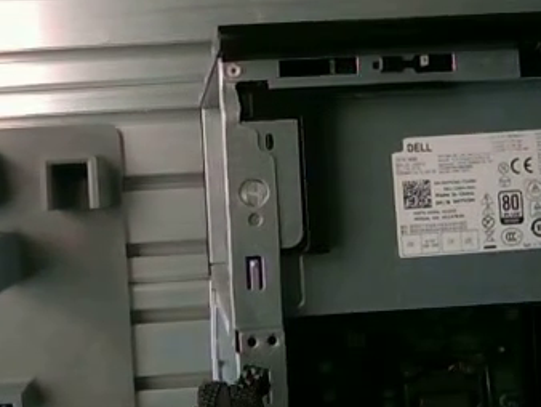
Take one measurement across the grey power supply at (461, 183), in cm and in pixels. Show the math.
Real span ≈ 7.7 cm
Edges: (456, 87), (469, 303)
Span in pixels = √((469 - 456)² + (303 - 87)²) = 216 px
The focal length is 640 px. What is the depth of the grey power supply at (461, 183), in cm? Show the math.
Depth = focal length × real span / span in pixels = 640 × 7.7 / 216 = 22.8 cm
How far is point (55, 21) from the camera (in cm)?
38.3
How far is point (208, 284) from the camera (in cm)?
37.8
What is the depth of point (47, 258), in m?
0.373
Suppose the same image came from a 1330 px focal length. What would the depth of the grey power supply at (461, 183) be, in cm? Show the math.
Depth = focal length × real span / span in pixels = 1330 × 7.7 / 216 = 47.4 cm
